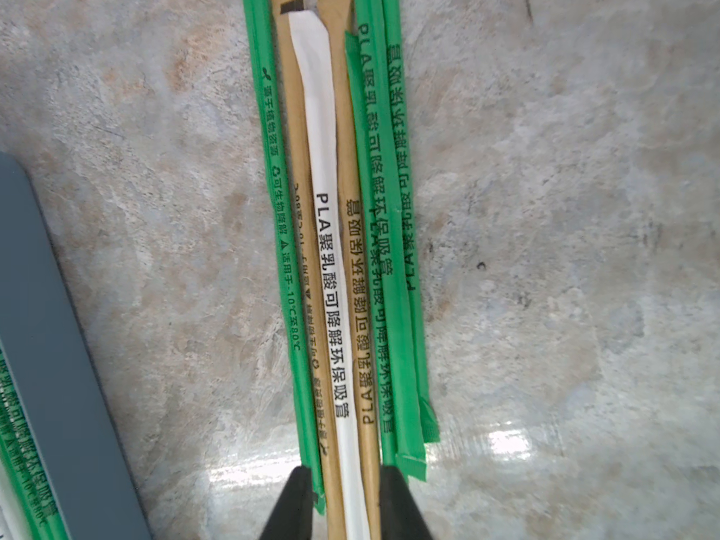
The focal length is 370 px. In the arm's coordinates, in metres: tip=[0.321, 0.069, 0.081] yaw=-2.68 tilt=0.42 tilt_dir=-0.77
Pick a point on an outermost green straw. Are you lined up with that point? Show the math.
Outermost green straw: at (428, 419)
Spot straight below the gripper: (383, 394)
Error right in the picture ≈ 0.020 m
Error up in the picture ≈ -0.010 m
Picture right, in the arm's axes = (cos(yaw), sin(yaw)) = (cos(-2.68), sin(-2.68)) = (-0.895, -0.445)
Picture up, in the arm's axes = (-sin(yaw), cos(yaw)) = (0.445, -0.895)
Move = error right × picture right + error up × picture up = 0.020 × (-0.895, -0.445) + (-0.010) × (0.445, -0.895) = (-0.022, 0.000) m
Goal = tip + move = (0.321, 0.069) + (-0.022, 0.000) = (0.299, 0.069) m
Distance to move = √((-0.022)² + 0.000²) = 0.022 m
Lined up (within 0.02 m)? 0.022 ≥ 0.02, so no
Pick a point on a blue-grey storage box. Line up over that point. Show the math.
Blue-grey storage box: at (73, 442)
Spot straight below the gripper: (383, 394)
Error right in the picture ≈ -0.131 m
Error up in the picture ≈ -0.020 m
Picture right, in the arm's axes = (cos(yaw), sin(yaw)) = (cos(-2.68), sin(-2.68)) = (-0.895, -0.445)
Picture up, in the arm's axes = (-sin(yaw), cos(yaw)) = (0.445, -0.895)
Move = error right × picture right + error up × picture up = -0.131 × (-0.895, -0.445) + (-0.020) × (0.445, -0.895) = (0.108, 0.076) m
Goal = tip + move = (0.321, 0.069) + (0.108, 0.076) = (0.429, 0.145) m
Distance to move = √(0.108² + 0.076²) = 0.132 m
Already lined up (within 0.02 m)? 0.132 ≥ 0.02, so no
